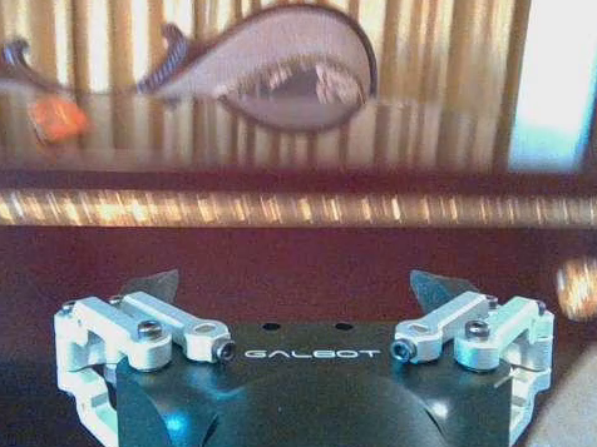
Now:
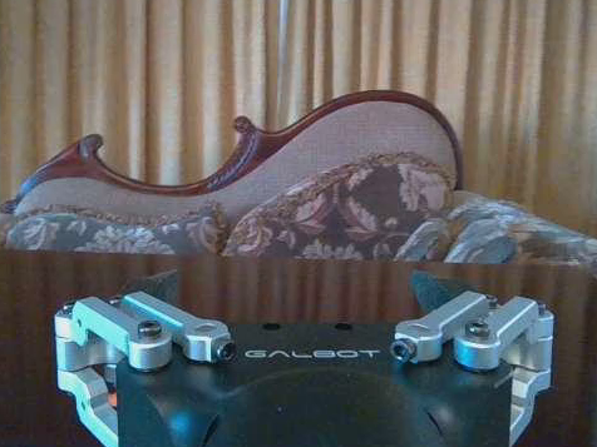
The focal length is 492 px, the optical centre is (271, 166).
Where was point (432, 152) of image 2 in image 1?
[348, 59]
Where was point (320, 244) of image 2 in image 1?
hidden
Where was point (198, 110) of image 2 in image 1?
[127, 22]
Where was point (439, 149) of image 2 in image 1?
[355, 58]
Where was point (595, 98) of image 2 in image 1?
[500, 20]
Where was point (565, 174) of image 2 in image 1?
[470, 91]
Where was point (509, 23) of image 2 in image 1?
out of view
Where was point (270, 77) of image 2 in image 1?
out of view
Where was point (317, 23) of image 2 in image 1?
out of view
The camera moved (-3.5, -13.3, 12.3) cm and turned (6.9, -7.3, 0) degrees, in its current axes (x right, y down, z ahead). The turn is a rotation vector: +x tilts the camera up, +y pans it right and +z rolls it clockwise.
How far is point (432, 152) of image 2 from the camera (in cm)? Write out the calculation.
Match in image 1: (348, 59)
Lens distortion: small
With the camera's turn undone = (348, 59) rotated by (-6.9, 7.3, 0) degrees = (412, 118)
Shift in y = 118 - 152 = -34 px
Pixels from centre = 118 - 166 = -48 px
Depth = (focal length * move down - pixels from centre * move ahead) / shift = (492 * (-13.3) - (-48) * 12.3) / (-34) = (-6543.6 - (-590.4)) / (-34) = -5953.2 / (-34) = 175.1 cm
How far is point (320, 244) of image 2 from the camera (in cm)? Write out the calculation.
Match in image 1: hidden, so can't triangulate
Depth ~ 150.9 cm
